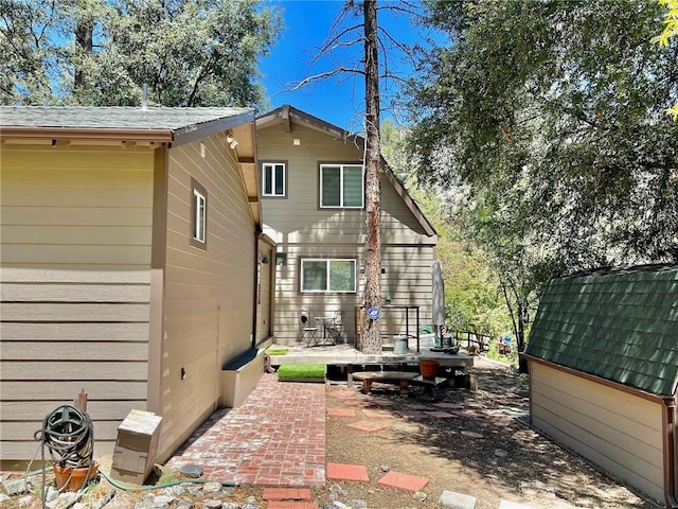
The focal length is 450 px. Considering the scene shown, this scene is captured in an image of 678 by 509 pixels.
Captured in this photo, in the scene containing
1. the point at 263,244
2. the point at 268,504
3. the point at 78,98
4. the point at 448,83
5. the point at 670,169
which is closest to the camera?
the point at 268,504

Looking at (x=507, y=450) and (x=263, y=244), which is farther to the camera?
(x=263, y=244)

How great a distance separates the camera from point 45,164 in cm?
401

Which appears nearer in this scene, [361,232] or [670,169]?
[670,169]

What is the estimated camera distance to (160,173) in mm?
4062

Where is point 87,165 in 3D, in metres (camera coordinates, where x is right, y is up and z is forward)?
(-2.26, 0.80, 4.03)

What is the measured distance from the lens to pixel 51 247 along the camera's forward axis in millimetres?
3965

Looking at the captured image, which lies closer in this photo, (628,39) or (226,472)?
(226,472)

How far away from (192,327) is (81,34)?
13261mm

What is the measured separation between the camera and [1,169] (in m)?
4.02

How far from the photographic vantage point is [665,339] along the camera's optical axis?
4199 mm

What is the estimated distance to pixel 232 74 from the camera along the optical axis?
46.5ft

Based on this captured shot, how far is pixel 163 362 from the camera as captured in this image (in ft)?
13.4

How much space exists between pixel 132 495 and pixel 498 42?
701 centimetres

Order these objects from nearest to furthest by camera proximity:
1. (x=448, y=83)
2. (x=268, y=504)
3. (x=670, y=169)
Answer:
(x=268, y=504) → (x=670, y=169) → (x=448, y=83)

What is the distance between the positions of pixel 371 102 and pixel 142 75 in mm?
7607

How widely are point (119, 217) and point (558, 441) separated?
591cm

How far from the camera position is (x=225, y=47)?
547 inches

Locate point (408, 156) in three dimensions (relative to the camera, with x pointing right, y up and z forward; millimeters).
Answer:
(1567, 2213, 10117)

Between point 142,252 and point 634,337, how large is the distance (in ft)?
16.1

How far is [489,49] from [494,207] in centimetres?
384

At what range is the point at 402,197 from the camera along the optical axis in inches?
468

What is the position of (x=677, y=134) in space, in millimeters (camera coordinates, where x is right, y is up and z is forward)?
(4595, 1632, 6082)
